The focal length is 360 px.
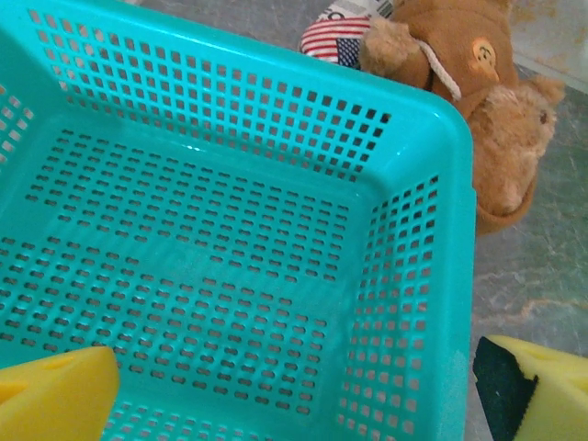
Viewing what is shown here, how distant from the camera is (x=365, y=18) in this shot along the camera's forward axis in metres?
0.344

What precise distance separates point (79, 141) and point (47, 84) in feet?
0.156

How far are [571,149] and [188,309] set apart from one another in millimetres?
414

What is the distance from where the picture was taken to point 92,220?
281mm

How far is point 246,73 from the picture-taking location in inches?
9.41

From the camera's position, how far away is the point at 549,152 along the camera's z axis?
0.374 metres

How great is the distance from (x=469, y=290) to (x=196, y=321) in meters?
0.185

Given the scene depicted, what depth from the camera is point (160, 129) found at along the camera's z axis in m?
0.301

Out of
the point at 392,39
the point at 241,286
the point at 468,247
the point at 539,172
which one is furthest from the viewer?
the point at 539,172

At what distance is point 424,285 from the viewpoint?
0.701 feet

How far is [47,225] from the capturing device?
0.901 ft

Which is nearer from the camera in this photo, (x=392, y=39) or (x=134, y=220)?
(x=392, y=39)

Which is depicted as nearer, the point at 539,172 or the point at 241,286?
the point at 241,286

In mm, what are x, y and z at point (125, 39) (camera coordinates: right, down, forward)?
(-108, -119, 236)

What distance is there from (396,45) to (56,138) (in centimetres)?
27.8

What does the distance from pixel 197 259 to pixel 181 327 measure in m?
0.052

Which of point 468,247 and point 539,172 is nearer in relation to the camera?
point 468,247

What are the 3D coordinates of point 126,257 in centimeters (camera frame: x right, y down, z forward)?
(-12.5, 2.8, 27.5)

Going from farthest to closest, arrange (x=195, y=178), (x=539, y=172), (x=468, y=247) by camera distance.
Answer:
1. (x=539, y=172)
2. (x=195, y=178)
3. (x=468, y=247)

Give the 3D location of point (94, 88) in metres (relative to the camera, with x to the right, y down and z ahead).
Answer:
(-0.152, -0.103, 0.278)

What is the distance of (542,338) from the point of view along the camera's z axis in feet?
0.995

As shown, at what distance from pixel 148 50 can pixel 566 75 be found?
46.9 cm

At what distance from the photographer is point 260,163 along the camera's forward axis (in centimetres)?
30.9
